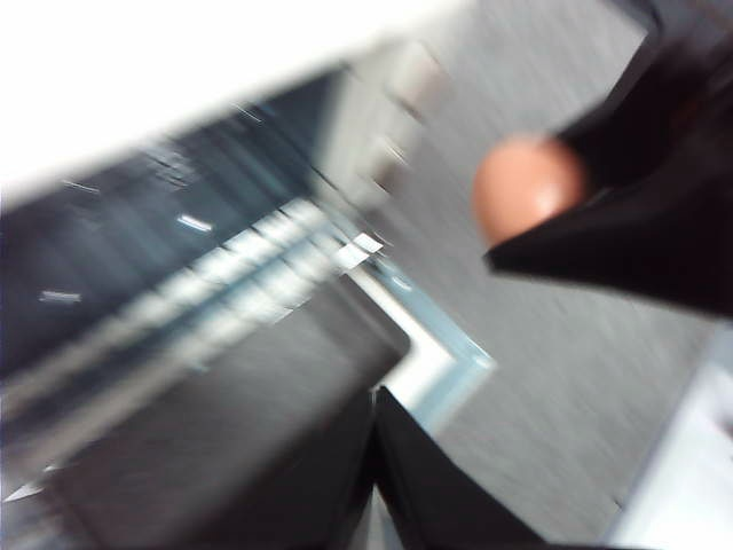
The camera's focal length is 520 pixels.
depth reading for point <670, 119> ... 15.3 cm
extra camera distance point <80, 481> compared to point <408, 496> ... 23.1 cm
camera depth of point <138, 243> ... 37.4 cm
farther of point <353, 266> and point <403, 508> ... Point <353, 266>
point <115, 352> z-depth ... 34.5 cm
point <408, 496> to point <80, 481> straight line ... 30.4 cm
